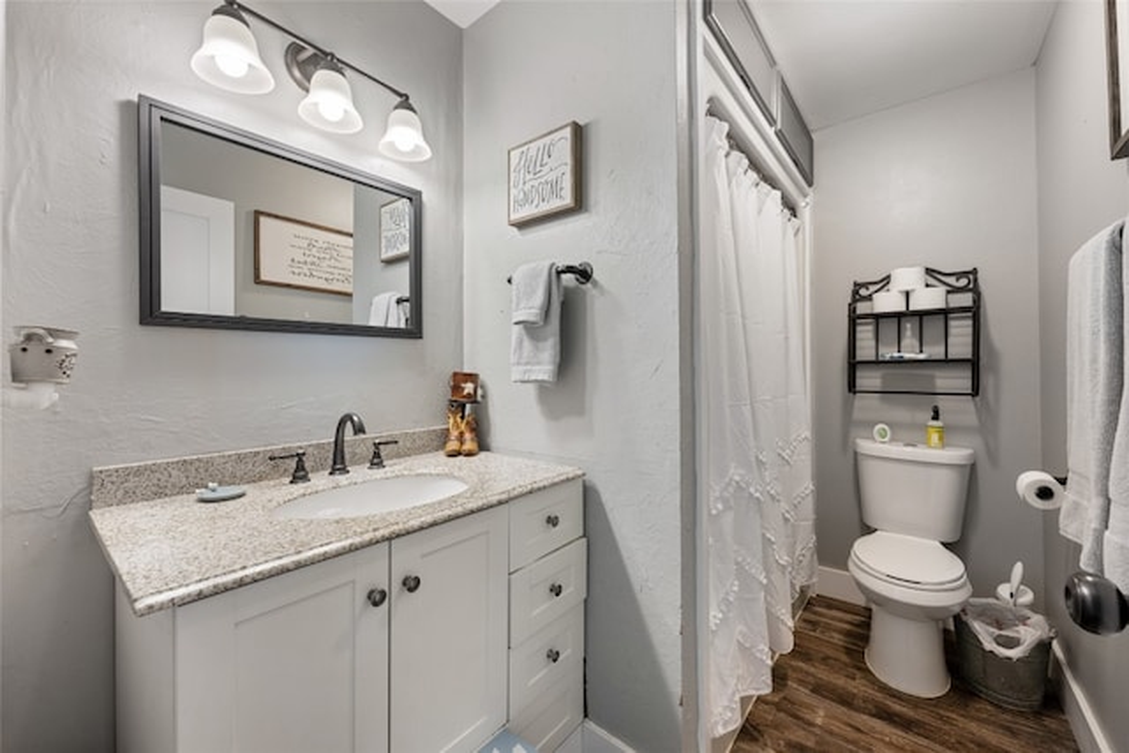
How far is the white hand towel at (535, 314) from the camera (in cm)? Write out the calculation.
Edges: (535, 262), (535, 383)
Real span ≈ 36.7 cm
Span in pixels = 383 − 262 = 121 px
Focal length ≈ 440 px
Depth = focal length × real span ÷ span in pixels = 440 × 36.7 ÷ 121 = 133.5 cm
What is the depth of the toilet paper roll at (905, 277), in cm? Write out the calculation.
Edges: (889, 280), (926, 277)
Real span ≈ 16.6 cm
Span in pixels = √((926 − 889)² + (280 − 277)²) = 37 px
Depth = focal length × real span ÷ span in pixels = 440 × 16.6 ÷ 37 = 197.4 cm
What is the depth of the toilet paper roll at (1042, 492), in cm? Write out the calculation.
Edges: (1016, 490), (1063, 490)
Real span ≈ 11.9 cm
Span in pixels = 1063 − 1016 = 47 px
Depth = focal length × real span ÷ span in pixels = 440 × 11.9 ÷ 47 = 111.4 cm
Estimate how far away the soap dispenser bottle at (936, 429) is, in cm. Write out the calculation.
Edges: (935, 405), (935, 448)
Real span ≈ 19.5 cm
Span in pixels = 448 − 405 = 43 px
Depth = focal length × real span ÷ span in pixels = 440 × 19.5 ÷ 43 = 199.5 cm
